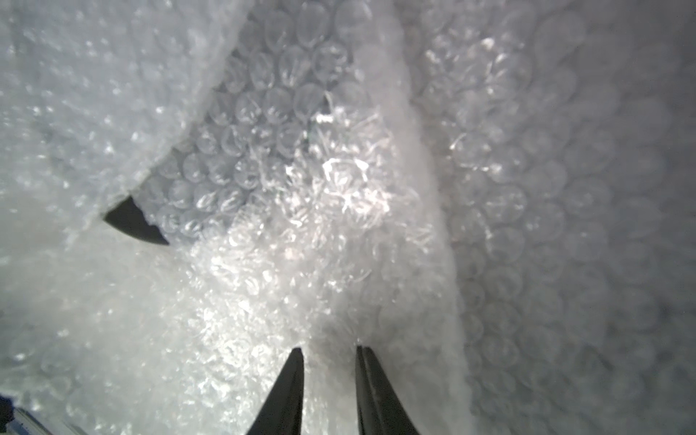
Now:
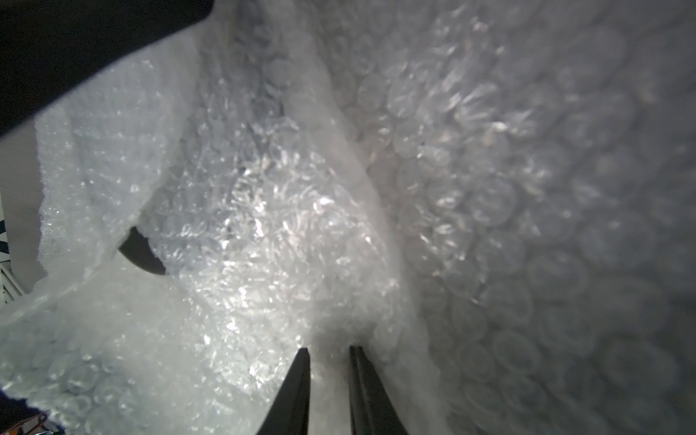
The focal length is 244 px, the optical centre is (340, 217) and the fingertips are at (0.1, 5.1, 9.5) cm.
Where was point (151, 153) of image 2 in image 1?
[167, 95]
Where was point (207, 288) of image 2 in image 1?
[225, 267]
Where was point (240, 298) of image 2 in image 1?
[261, 280]
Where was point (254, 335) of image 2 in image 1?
[266, 318]
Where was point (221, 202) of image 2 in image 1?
[251, 172]
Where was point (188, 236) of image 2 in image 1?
[208, 208]
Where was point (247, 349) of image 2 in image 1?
[255, 330]
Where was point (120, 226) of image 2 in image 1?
[120, 183]
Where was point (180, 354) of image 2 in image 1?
[170, 328]
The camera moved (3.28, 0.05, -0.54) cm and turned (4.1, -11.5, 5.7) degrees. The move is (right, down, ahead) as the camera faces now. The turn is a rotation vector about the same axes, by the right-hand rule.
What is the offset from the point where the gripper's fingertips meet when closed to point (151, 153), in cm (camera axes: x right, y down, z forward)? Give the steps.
Same point in image 1: (167, 95)
Lens distortion: small
Without the rotation = (167, 95) rotated by (-4.1, 11.5, -5.7) degrees = (227, 141)
Parallax in x = 227 - 151 = 76 px
Pixels from centre = 227 - 340 = -113 px
Depth = (focal length * move right - pixels from centre * move ahead) / parallax = (244 * 3.28 - (-113) * (-0.54)) / 76 = (800.32 - 61.02) / 76 = 739.3 / 76 = 9.7 cm
Right of the camera ~ -7.5 cm
Down from the camera ~ -2.4 cm
From the fingertips = (right, down, depth) - fingertips = (-7.5, -2.4, 9.7) - (0.1, 5.1, 9.5) = (-7.6, -7.5, 0.2) cm
Between the fingers? no
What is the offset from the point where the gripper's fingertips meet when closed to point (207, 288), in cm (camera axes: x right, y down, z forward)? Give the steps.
Same point in image 1: (225, 267)
Lens distortion: small
Without the rotation = (225, 267) rotated by (-4.1, 11.5, -5.7) degrees = (285, 290)
Parallax in x = 285 - 207 = 78 px
Pixels from centre = 285 - 340 = -55 px
Depth = (focal length * move right - pixels from centre * move ahead) / parallax = (244 * 3.28 - (-55) * (-0.54)) / 78 = (800.32 - 29.7) / 78 = 770.62 / 78 = 9.9 cm
Right of the camera ~ -5.4 cm
Down from the camera ~ 2.7 cm
From the fingertips = (right, down, depth) - fingertips = (-5.4, 2.7, 9.9) - (0.1, 5.1, 9.5) = (-5.5, -2.4, 0.4) cm
Between the fingers? no
